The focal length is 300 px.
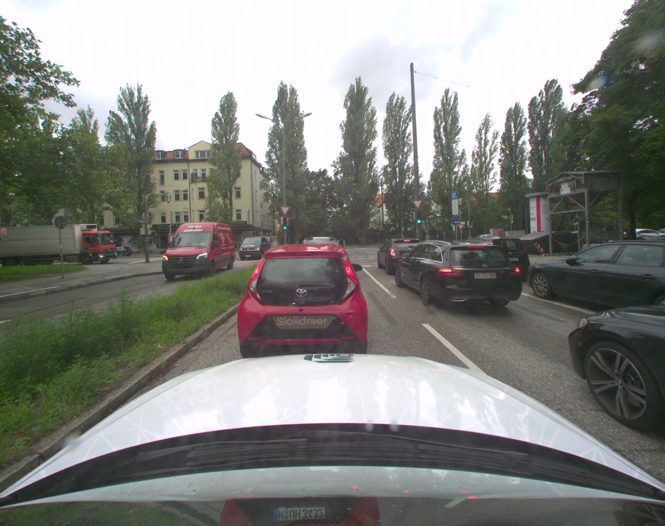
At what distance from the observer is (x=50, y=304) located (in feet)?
27.9

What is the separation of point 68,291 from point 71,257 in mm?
21087

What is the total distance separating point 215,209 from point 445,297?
4860 centimetres

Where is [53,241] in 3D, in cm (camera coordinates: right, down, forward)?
(-2495, -188, 2633)

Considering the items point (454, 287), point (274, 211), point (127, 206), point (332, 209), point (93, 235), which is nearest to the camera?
point (454, 287)

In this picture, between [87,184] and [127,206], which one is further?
[127,206]

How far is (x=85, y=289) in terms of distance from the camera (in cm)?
1125

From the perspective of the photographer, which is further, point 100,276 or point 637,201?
point 637,201

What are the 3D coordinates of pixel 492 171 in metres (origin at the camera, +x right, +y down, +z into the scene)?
(30.87, -17.62, 58.33)

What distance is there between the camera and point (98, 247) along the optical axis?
1053 inches

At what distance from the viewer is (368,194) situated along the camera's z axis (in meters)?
50.5

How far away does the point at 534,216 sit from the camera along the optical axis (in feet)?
78.2

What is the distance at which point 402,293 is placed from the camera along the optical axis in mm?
8568

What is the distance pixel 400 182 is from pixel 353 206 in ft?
40.1

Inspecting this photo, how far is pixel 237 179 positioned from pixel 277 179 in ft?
30.0

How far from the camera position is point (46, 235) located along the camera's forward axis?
26210mm

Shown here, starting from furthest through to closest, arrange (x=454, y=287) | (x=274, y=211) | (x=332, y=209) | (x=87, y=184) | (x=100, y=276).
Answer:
1. (x=332, y=209)
2. (x=274, y=211)
3. (x=100, y=276)
4. (x=87, y=184)
5. (x=454, y=287)

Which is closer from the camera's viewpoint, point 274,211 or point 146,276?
point 146,276

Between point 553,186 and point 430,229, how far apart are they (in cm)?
4534

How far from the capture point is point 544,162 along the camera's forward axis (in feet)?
196

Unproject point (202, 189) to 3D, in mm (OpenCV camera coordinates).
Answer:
(-27795, -15543, 62887)

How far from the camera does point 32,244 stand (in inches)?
1034

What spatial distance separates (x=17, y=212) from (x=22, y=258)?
110 ft
